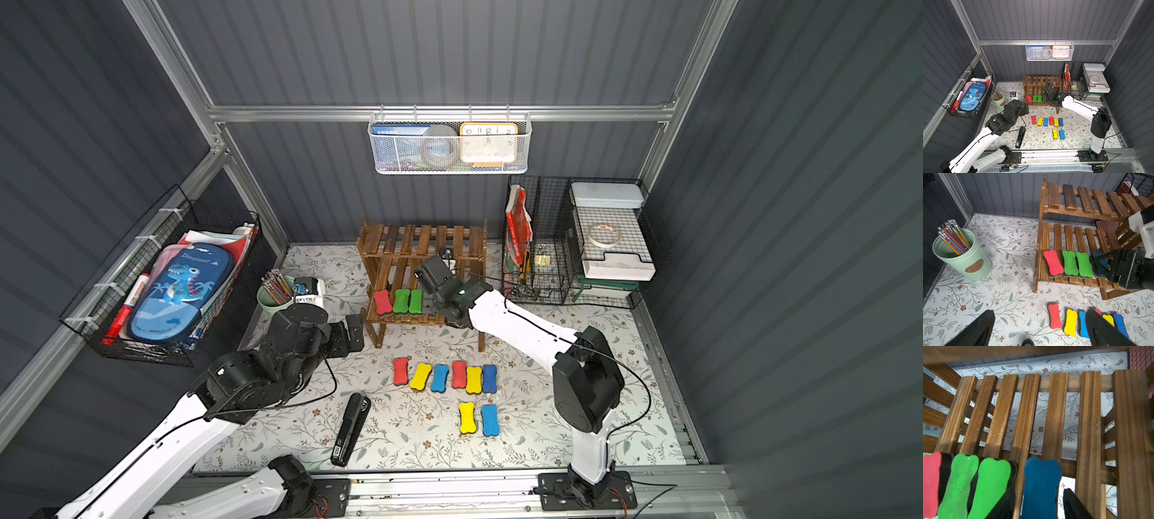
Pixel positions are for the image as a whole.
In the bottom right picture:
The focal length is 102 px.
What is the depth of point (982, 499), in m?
0.105
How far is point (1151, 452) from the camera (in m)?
0.102
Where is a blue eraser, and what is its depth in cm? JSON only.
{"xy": [1041, 480], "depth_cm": 9.1}
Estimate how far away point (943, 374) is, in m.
0.166
